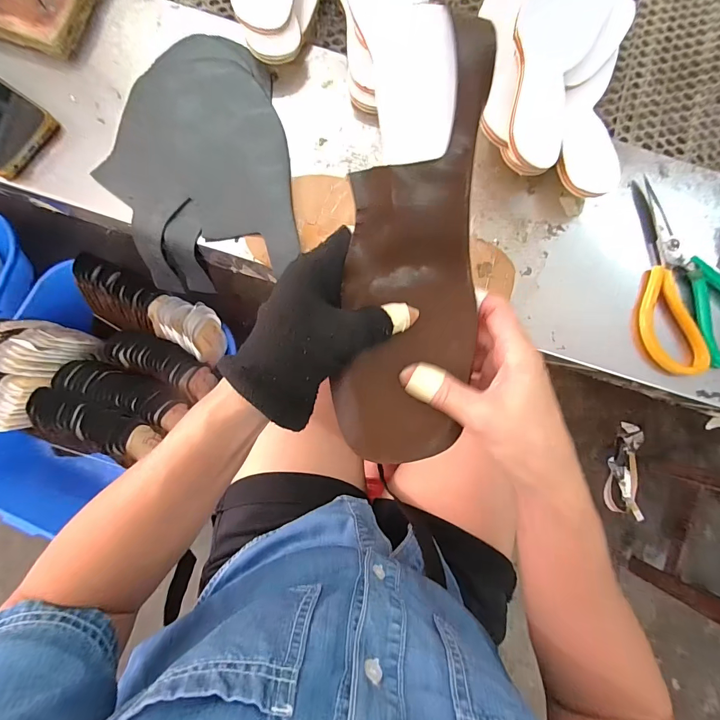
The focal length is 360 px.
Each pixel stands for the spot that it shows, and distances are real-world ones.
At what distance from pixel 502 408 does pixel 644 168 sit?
0.327 m

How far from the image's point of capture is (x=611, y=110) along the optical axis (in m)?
0.381

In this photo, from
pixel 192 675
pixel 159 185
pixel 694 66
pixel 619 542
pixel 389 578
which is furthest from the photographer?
pixel 619 542

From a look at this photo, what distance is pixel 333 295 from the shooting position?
21.8cm

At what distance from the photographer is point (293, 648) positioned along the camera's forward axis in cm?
19.6

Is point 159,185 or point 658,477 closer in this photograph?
point 159,185

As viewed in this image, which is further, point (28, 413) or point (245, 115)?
point (28, 413)

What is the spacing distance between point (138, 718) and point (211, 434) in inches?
4.87

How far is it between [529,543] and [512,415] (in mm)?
107

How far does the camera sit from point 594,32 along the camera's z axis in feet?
1.119

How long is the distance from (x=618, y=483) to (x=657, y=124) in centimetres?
95.5

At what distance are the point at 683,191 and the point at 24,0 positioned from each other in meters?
0.661

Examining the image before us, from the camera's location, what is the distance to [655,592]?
1014 mm

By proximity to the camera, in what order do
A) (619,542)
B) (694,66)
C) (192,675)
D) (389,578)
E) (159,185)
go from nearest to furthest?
(192,675)
(389,578)
(159,185)
(694,66)
(619,542)

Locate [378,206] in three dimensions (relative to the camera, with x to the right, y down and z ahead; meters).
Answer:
(0.011, -0.091, 0.212)

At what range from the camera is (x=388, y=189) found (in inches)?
8.21

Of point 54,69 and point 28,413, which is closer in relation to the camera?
point 54,69

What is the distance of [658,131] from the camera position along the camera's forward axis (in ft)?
1.231

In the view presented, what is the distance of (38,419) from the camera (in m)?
0.787

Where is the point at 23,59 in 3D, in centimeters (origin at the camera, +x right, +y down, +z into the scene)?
(-33.1, -29.8, 36.4)

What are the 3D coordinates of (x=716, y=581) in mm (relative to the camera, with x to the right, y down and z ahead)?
(1007, 623, 992)

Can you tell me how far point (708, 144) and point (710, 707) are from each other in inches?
56.47

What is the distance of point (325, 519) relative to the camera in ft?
1.281
